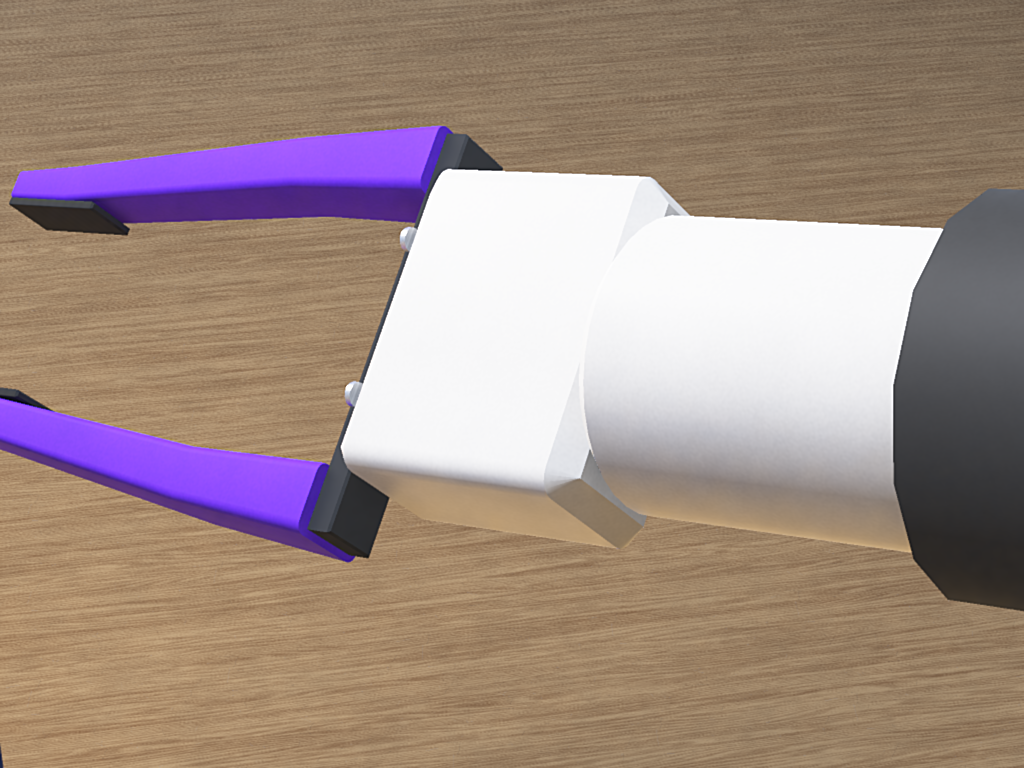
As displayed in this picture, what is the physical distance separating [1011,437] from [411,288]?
13.9 cm

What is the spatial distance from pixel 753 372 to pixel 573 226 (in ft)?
0.204

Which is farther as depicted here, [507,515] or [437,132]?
[437,132]

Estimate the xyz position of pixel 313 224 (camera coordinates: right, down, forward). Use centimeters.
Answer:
(-26.8, -21.5, 316.8)

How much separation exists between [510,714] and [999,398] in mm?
1776

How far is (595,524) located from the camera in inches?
17.18

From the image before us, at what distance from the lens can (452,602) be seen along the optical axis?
228.7cm

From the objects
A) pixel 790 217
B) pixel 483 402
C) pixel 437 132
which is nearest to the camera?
pixel 483 402

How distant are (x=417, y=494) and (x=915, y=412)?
4.64 inches

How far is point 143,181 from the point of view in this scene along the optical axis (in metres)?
0.529

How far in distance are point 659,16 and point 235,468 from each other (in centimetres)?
356.3

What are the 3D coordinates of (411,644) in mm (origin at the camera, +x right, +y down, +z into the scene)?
(-95, 246, 2220)

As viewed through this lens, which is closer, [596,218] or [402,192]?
[596,218]

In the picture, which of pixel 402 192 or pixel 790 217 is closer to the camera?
pixel 402 192

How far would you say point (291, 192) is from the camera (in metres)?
0.506

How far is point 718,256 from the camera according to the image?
41.1cm

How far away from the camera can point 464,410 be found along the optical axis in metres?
0.439

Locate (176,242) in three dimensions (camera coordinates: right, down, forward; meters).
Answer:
(-0.446, -0.188, 3.123)

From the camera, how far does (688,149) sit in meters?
3.393

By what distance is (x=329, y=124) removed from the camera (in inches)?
138.70

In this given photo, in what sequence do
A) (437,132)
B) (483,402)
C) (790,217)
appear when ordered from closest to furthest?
(483,402) < (437,132) < (790,217)

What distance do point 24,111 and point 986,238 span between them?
3.357 meters

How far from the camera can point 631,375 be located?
0.411m
